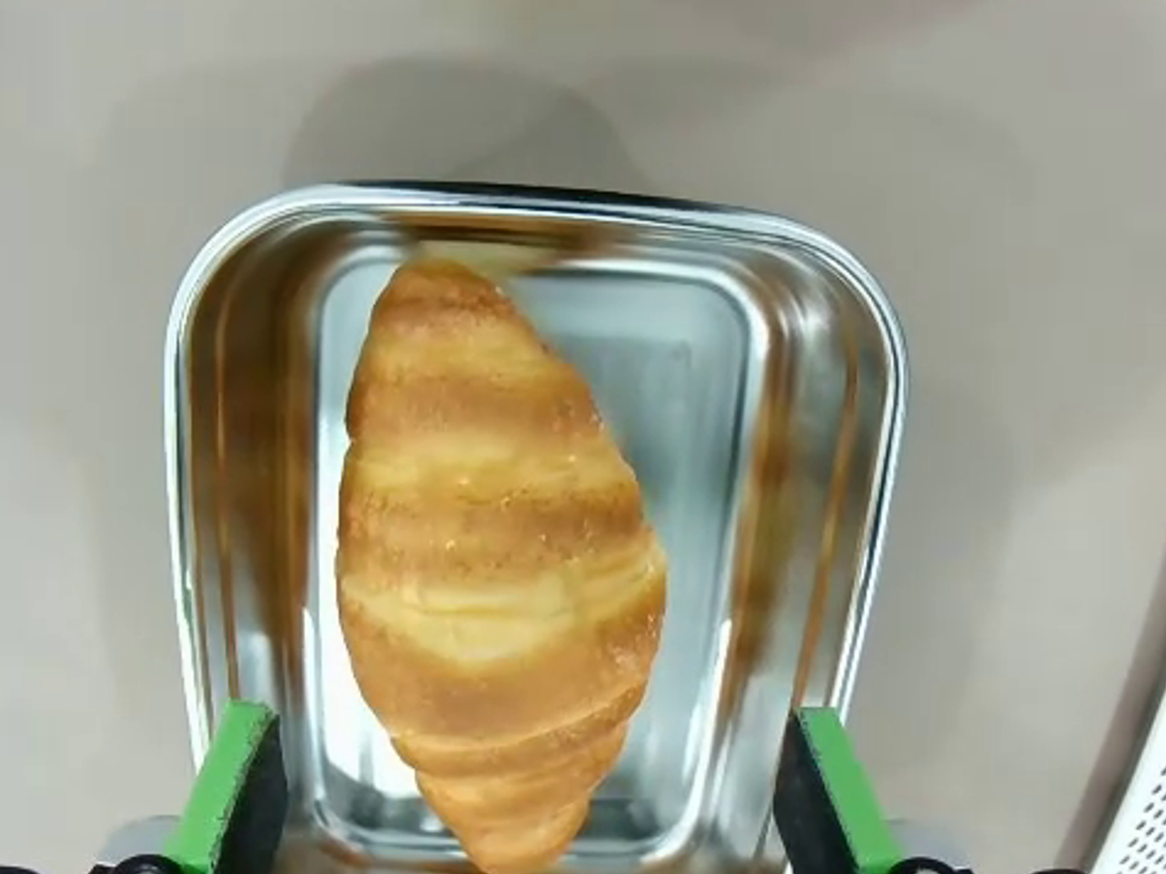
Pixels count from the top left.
- gripper opening for the croissant: 6.6 centimetres
- the croissant depth: 16.0 centimetres
- the steel tray range from camera: 15.4 centimetres
